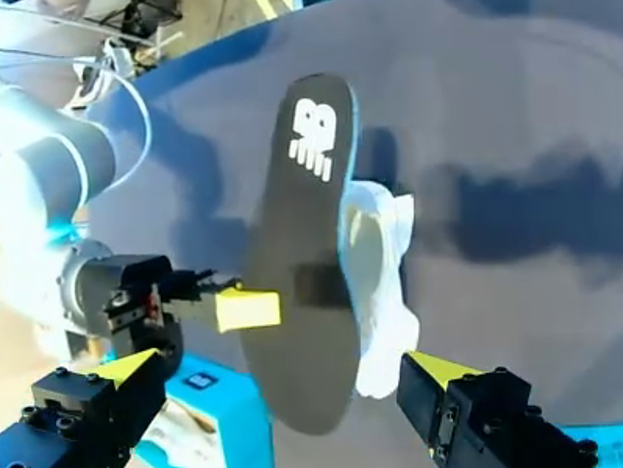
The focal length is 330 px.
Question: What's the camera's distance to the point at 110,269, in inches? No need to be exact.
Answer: Looks like 9 inches.

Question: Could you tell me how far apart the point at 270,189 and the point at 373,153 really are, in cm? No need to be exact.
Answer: approx 26 centimetres

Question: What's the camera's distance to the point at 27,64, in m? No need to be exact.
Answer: Its depth is about 1.22 metres.

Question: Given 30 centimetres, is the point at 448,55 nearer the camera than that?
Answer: no

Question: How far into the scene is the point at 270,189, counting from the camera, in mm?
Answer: It's roughly 220 millimetres from the lens.

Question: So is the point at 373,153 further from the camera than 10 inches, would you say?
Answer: yes

